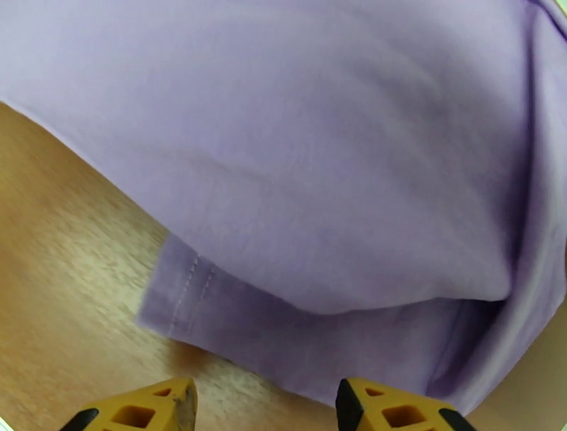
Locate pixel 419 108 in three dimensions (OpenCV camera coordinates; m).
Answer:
(0.058, -0.052, 0.103)

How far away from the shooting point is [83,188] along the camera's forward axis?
9.7 centimetres

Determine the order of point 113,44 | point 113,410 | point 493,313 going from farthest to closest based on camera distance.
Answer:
point 493,313
point 113,44
point 113,410

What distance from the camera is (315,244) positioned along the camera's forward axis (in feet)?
0.340

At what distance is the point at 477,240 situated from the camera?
10.8 centimetres

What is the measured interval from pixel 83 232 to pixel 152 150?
0.141 ft

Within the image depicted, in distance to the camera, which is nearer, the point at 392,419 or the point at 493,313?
the point at 392,419

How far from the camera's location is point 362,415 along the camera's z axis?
0.226 ft

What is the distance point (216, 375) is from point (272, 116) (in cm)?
10.2

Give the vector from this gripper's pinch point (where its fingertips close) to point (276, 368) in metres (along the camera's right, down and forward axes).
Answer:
(-0.002, 0.005, 0.022)

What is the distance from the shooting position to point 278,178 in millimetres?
100

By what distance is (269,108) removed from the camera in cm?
9.8

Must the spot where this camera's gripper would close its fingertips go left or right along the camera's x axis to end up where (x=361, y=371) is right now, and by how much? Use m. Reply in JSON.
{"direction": "right", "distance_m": 0.033}

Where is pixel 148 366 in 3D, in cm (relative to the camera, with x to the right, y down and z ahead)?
(-5.4, 5.5, 10.8)

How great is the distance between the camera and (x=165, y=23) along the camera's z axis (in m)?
0.090

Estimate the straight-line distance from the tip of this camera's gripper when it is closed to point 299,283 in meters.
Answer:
0.036

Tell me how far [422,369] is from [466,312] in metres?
0.034

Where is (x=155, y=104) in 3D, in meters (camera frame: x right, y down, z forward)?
(-0.044, -0.047, 0.093)

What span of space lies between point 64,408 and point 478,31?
0.309 metres

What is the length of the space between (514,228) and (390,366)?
92 mm

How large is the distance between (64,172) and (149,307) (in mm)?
66

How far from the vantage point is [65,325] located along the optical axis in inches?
4.02

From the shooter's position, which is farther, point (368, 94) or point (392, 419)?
point (368, 94)

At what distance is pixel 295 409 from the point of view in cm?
11.6

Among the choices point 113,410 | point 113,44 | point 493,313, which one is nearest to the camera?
point 113,410

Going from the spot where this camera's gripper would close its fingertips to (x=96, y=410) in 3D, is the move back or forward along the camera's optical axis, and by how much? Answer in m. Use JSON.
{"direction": "back", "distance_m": 0.033}

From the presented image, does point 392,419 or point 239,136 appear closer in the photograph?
point 392,419
